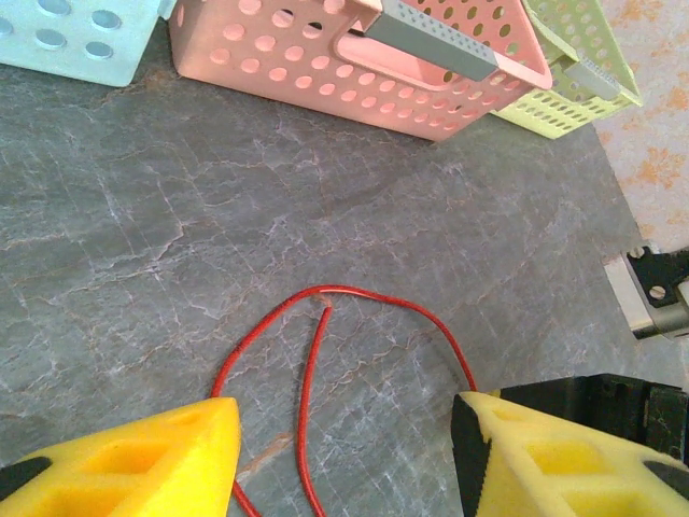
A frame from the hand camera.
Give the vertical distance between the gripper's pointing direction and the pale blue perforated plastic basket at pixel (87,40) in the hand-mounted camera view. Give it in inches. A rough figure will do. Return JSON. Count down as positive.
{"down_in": -3}
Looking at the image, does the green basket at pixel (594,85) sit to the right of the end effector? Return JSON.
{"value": true}
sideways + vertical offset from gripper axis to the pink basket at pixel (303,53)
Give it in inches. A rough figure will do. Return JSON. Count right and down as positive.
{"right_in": -1, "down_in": -3}
